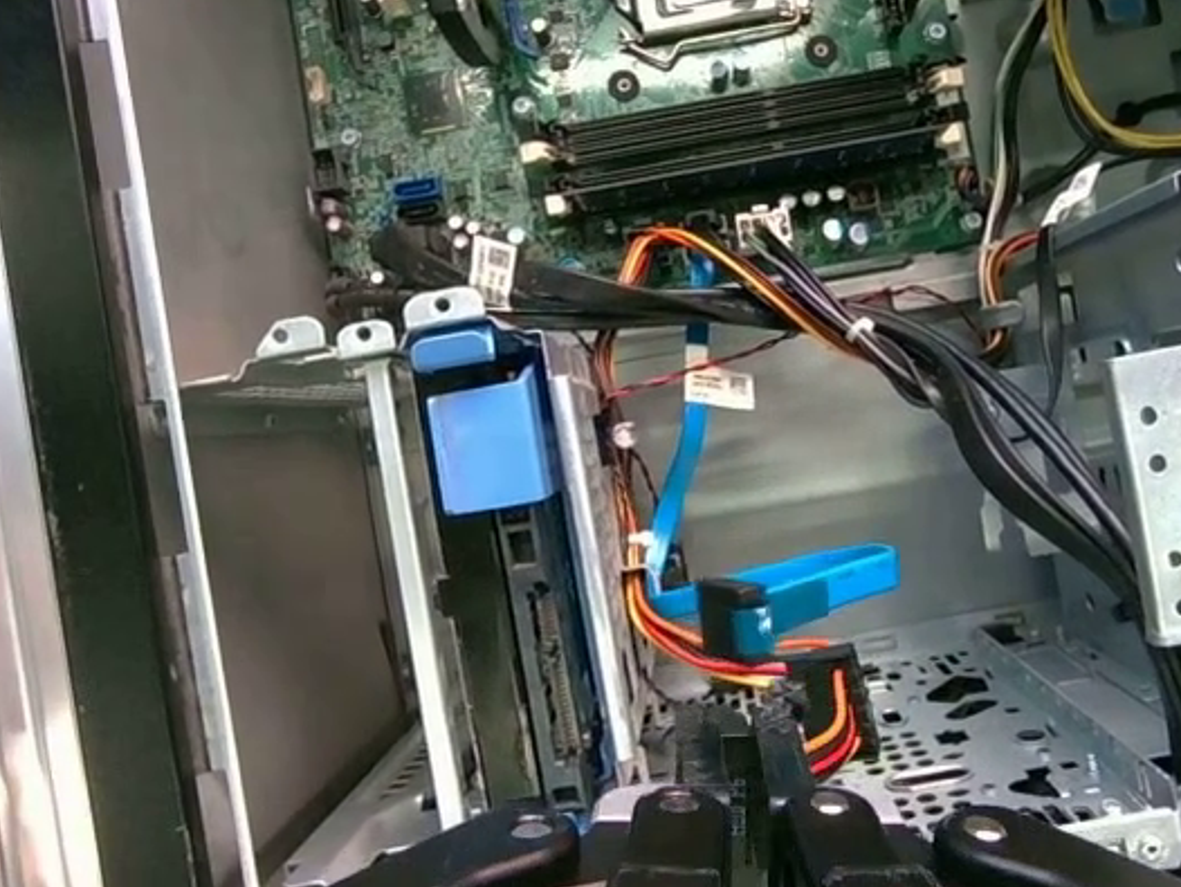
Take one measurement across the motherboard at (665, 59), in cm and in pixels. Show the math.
Actual span ≈ 24.5 cm
Edge pixels: (301, 59), (957, 59)
Apparent span = 957 - 301 = 656 px
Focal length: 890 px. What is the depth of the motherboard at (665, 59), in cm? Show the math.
Distance = focal length × actual span / apparent span = 890 × 24.5 / 656 = 33.2 cm
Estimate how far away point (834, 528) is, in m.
0.345
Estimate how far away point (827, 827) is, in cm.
10.6
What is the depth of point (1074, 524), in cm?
21.8
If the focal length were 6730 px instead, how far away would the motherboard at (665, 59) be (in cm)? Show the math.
Distance = focal length × actual span / apparent span = 6730 × 24.5 / 656 = 251.3 cm
